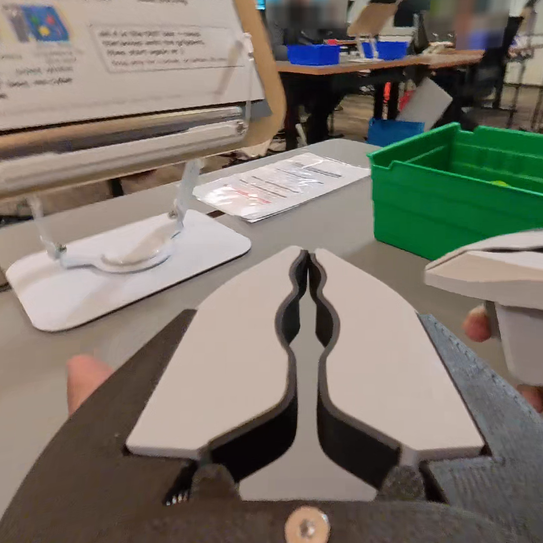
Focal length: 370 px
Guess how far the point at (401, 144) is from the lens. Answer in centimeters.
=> 42.2
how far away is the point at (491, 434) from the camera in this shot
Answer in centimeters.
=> 6.1
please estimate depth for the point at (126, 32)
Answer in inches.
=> 12.0
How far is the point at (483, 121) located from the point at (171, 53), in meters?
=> 4.718
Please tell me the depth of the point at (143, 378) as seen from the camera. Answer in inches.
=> 3.2
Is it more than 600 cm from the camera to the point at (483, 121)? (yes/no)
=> No.
